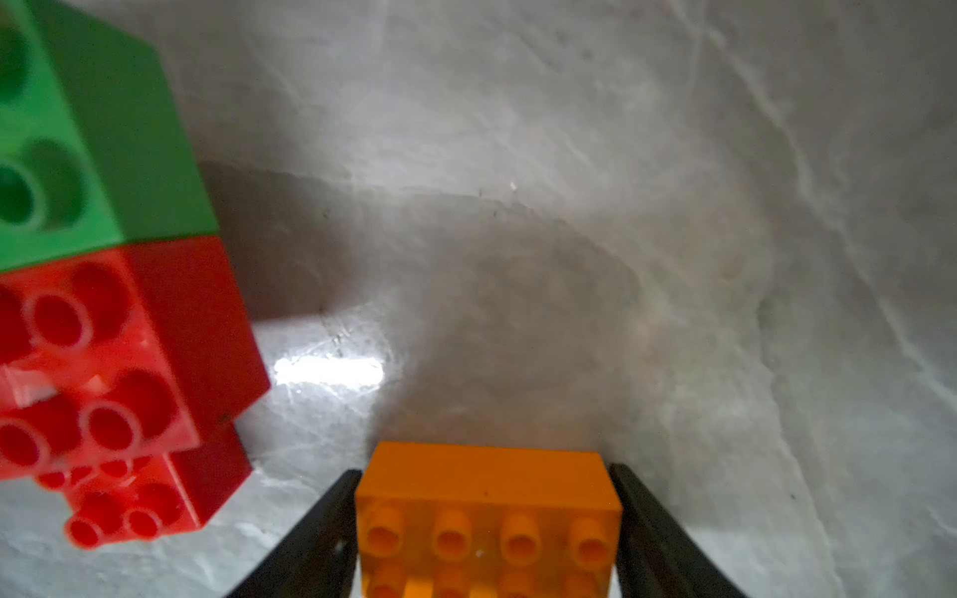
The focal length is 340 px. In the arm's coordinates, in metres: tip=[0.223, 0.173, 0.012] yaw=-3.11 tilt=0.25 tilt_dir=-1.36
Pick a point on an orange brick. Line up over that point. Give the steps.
Orange brick: at (486, 497)
Where the gripper would land: (478, 489)
Gap right in the image ≈ 0.002 m
Gap up in the image ≈ 0.008 m, ignoring height (the point only appears below the landing spot because of the viewpoint)
Image right, in the arm's axes = (cos(yaw), sin(yaw)) = (cos(-3.11), sin(-3.11)) = (-1.000, -0.032)
Image up, in the arm's axes = (-sin(yaw), cos(yaw)) = (0.032, -1.000)
Move = gap right * image right + gap up * image up = 0.002 * (-1.000, -0.032) + 0.008 * (0.032, -1.000) = (-0.002, -0.008) m
New position = tip + move = (0.223, 0.173) + (-0.002, -0.008) = (0.221, 0.165) m
Distance to move = sqrt((-0.002)^2 + (-0.008)^2) = 0.008 m
Lined up to begin with (within 0.02 m)? 0.008 < 0.02, so yes
